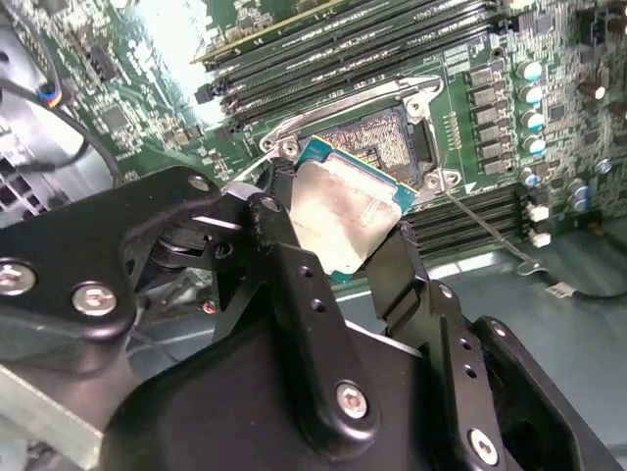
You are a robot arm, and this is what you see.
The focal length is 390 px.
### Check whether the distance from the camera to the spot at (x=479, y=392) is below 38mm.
no

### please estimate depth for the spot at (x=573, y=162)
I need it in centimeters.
22.0cm

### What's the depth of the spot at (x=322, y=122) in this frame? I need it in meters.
0.209m

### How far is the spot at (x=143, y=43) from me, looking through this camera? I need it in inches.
7.6in

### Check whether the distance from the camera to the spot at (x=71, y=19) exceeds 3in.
yes

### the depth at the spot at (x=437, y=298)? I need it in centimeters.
11.4cm

